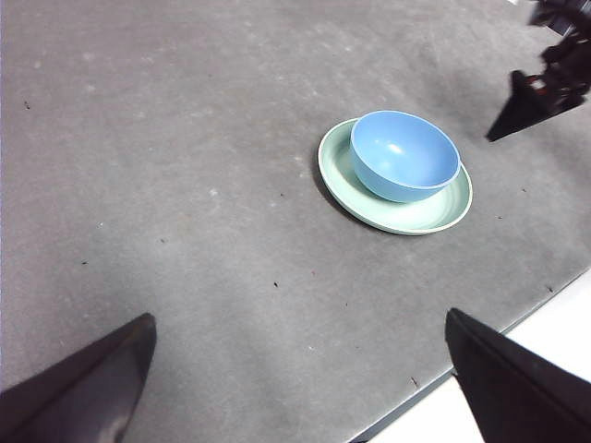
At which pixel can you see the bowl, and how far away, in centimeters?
(404,155), 55.0 centimeters

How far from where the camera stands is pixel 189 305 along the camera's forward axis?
388 mm

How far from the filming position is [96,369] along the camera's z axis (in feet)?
0.304

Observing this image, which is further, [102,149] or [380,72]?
[380,72]

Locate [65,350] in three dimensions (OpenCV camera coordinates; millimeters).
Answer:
(-195, 105, 345)

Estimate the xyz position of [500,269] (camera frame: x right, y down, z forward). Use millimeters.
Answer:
(230, 56, 488)

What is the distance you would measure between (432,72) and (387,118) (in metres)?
0.265

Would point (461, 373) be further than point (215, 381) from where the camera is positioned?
No

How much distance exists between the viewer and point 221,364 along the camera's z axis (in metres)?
0.362

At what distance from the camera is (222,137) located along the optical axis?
0.534m

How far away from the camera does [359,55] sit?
721mm

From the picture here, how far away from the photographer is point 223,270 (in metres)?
0.417

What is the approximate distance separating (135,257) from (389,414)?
0.903 feet

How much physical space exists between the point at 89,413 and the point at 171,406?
10.72 inches

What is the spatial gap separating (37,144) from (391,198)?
0.404 meters

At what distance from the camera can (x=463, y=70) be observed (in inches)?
29.85

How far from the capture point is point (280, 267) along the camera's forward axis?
16.99 inches
